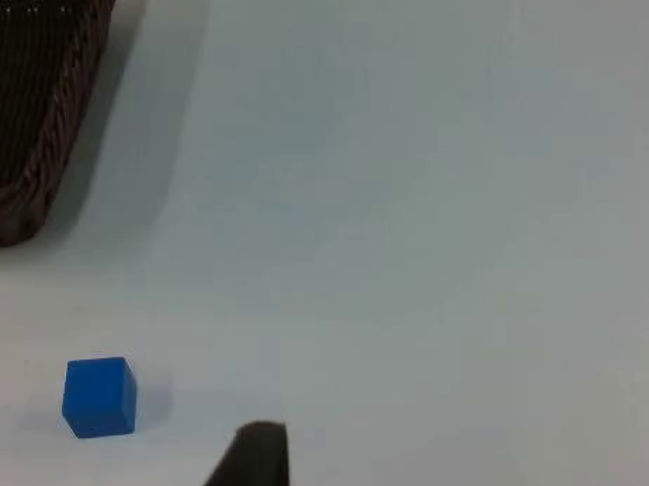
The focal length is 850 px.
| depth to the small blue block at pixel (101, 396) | 416 mm |
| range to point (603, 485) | 406 mm |
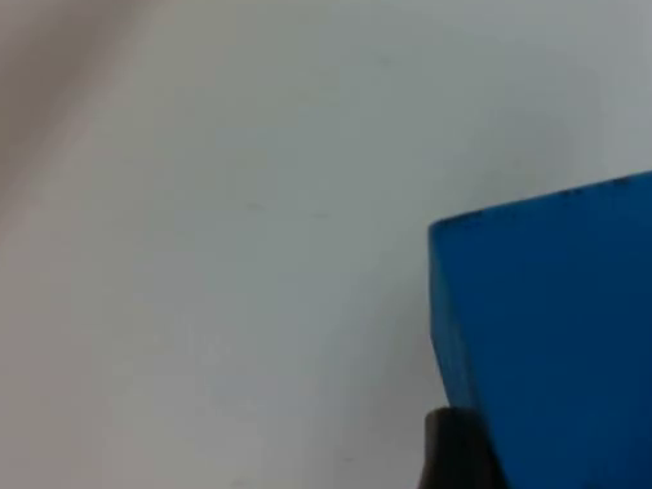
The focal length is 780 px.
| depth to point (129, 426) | 266 mm |
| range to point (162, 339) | 277 mm |
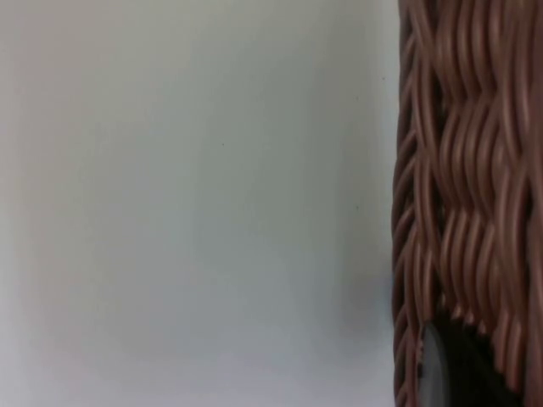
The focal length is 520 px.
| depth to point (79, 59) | 255 mm |
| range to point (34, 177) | 248 mm |
